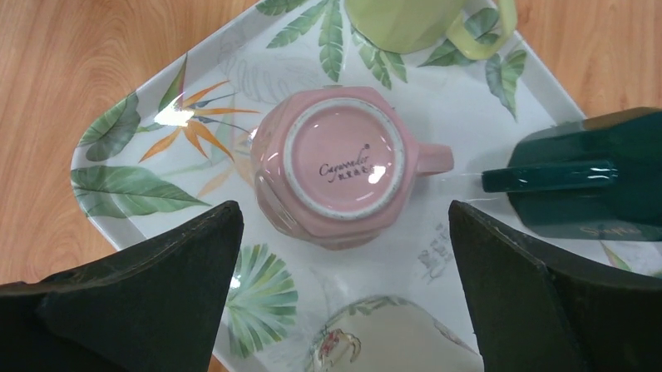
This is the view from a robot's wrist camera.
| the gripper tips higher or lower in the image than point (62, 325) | Higher |
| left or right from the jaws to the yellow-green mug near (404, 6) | Right |
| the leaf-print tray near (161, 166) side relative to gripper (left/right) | Left |
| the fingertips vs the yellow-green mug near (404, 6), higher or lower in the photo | Lower |
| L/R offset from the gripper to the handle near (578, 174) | 13.4 cm to the right |
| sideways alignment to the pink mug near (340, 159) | 0.3 cm to the right |
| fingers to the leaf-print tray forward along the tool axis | 6.7 cm |
